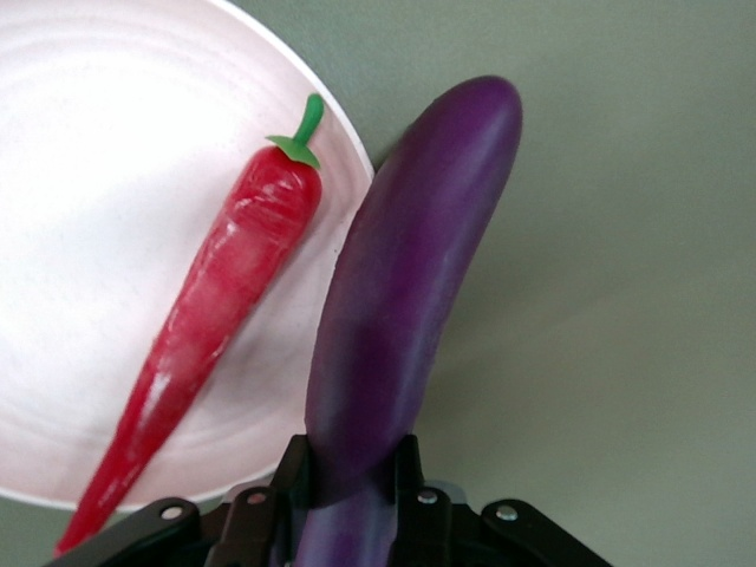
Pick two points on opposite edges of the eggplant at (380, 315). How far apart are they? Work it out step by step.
Real span ≈ 3.7 cm
Edges: (326, 298), (439, 335)
Span in pixels = √((439 - 326)² + (335 - 298)²) = 119 px
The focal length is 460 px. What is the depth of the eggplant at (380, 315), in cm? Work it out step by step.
Depth = focal length · real span / span in pixels = 460 · 3.7 / 119 = 14.3 cm
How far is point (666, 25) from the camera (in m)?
0.19
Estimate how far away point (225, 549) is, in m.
0.09
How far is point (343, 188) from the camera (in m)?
0.17
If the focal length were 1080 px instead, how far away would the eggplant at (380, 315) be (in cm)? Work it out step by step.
Depth = focal length · real span / span in pixels = 1080 · 3.7 / 119 = 33.6 cm
